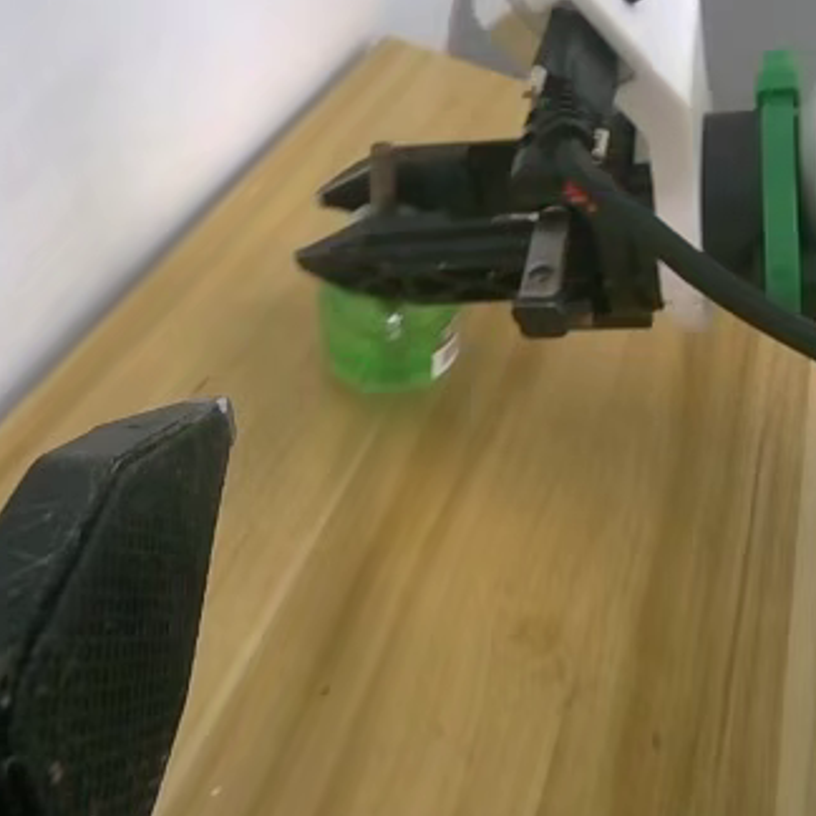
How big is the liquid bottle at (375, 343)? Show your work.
Actual size: about 4.4 cm
Edge pixels: (321, 334), (455, 357)
Size in pixels = sqrt((455 - 321)^2 + (357 - 334)^2) = 136 px
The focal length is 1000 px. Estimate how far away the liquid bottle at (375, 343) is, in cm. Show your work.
Distance from the camera = focal length * actual size / size in pixels = 1000 * 4.4 / 136 = 32.4 cm
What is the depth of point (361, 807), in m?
0.221
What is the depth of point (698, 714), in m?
0.253
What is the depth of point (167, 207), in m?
0.352
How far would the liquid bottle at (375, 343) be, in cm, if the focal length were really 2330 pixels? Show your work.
Distance from the camera = focal length * actual size / size in pixels = 2330 * 4.4 / 136 = 75.4 cm
